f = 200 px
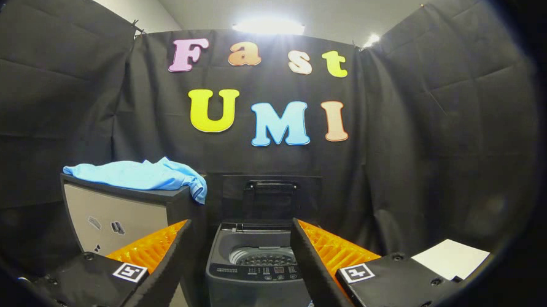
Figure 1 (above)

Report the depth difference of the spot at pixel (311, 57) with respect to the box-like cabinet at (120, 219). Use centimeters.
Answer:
95.7
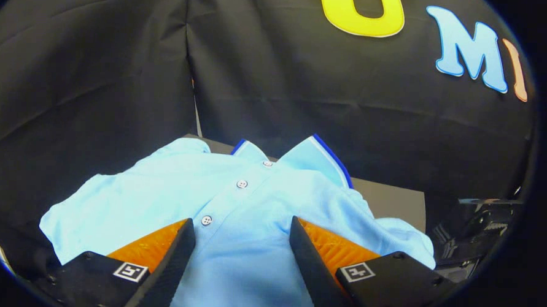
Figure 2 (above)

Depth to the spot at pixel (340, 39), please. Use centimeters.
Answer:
52.9
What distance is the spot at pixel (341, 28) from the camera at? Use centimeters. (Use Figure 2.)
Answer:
50.5
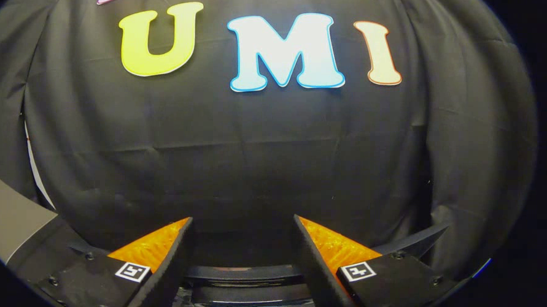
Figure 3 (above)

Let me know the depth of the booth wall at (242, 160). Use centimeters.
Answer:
62.1
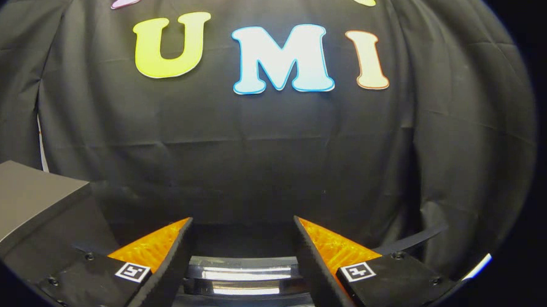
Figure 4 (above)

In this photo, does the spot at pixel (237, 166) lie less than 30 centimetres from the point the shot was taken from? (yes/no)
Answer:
no
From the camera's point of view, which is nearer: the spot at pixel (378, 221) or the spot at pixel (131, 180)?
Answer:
spot at pixel (131, 180)
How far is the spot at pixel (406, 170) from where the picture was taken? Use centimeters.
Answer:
75.1
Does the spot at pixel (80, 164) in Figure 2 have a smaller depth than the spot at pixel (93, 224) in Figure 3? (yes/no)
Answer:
yes
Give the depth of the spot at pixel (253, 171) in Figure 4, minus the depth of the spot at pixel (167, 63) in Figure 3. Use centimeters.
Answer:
18.9
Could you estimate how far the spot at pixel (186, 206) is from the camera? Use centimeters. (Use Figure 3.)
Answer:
64.5
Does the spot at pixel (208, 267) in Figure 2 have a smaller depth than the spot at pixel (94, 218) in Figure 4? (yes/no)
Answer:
yes
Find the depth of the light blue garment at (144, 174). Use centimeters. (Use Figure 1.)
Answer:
43.7
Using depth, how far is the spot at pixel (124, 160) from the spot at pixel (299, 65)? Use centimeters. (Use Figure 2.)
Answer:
71.8
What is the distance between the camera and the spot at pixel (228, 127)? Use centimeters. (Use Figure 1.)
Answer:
118.8
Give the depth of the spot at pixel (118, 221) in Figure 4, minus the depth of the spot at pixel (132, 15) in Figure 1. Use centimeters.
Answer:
-42.8
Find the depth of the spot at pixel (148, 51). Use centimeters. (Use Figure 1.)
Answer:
103.8
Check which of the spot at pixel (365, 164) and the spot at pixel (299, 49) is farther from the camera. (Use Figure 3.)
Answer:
spot at pixel (365, 164)
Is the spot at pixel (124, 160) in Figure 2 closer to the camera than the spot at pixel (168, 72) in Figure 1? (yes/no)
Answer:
yes
